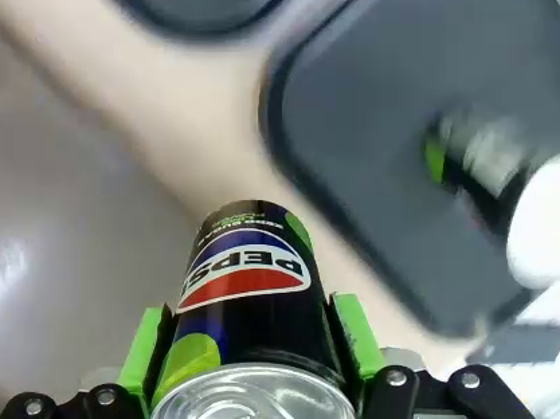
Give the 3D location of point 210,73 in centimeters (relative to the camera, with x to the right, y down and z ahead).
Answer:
(-4.0, -7.9, 27.0)

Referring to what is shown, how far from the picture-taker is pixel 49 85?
26.1 cm

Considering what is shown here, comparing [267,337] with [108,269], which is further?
[108,269]

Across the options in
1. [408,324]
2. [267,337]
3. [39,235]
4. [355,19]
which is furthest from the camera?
[408,324]

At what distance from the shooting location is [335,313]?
0.445ft

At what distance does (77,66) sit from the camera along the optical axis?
259 mm

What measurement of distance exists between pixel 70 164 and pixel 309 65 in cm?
15.8

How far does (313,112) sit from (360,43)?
0.049 meters

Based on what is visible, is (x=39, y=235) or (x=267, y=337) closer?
(x=267, y=337)

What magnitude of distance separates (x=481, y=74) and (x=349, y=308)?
0.214 m

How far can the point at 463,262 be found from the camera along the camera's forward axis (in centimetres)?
33.4

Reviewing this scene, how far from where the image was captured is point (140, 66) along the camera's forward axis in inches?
10.39

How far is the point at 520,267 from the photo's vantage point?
0.655 ft

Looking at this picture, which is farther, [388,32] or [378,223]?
[378,223]

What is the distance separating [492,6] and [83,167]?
0.274m

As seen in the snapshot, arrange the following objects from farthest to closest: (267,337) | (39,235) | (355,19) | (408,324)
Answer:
(408,324), (39,235), (355,19), (267,337)

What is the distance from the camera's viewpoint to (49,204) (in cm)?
29.0

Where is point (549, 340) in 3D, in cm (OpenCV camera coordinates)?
(36.4, 17.5, 56.7)

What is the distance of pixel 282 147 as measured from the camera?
0.285 metres

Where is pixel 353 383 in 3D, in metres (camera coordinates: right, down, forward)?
(0.018, 0.041, 0.109)

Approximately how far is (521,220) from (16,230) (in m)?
0.300

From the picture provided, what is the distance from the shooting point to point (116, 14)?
0.250 m

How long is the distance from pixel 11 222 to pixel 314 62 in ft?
0.733
